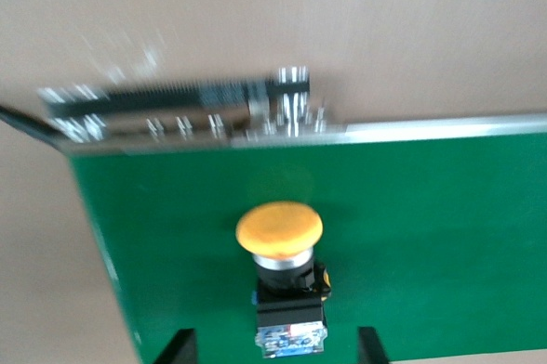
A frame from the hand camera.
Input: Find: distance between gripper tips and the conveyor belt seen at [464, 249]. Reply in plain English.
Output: 0.112 m, roughly.
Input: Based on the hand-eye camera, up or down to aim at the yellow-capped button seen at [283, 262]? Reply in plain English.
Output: Nudge it up.
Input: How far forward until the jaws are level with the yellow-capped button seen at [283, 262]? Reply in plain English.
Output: 0.011 m or so.
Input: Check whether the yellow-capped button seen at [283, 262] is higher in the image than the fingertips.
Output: Yes.
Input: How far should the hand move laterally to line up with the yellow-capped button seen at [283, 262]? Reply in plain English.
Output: 0.002 m to the right or so.
